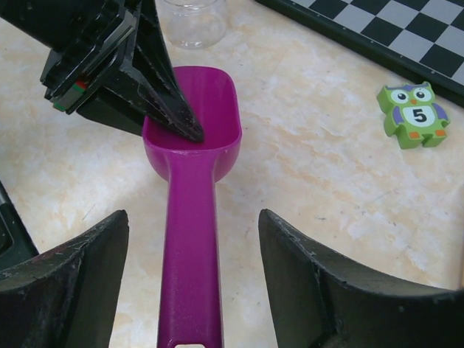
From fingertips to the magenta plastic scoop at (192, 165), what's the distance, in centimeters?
2.6 centimeters
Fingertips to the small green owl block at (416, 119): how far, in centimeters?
28.2 centimeters
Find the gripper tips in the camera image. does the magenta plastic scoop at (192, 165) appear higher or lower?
higher
